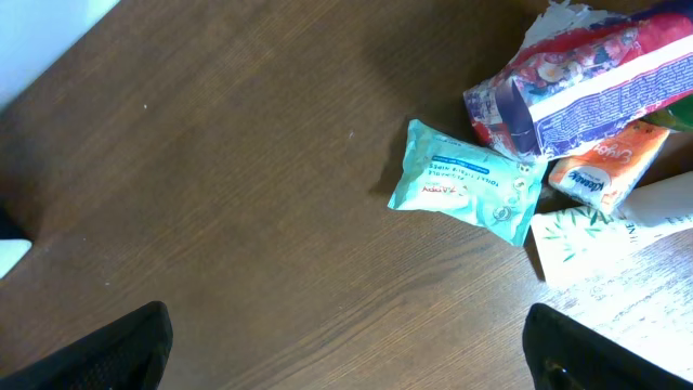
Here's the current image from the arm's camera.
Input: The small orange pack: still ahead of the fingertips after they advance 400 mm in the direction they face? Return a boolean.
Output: False
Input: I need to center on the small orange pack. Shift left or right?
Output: That's right.
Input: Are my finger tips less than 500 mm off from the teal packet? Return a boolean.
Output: True
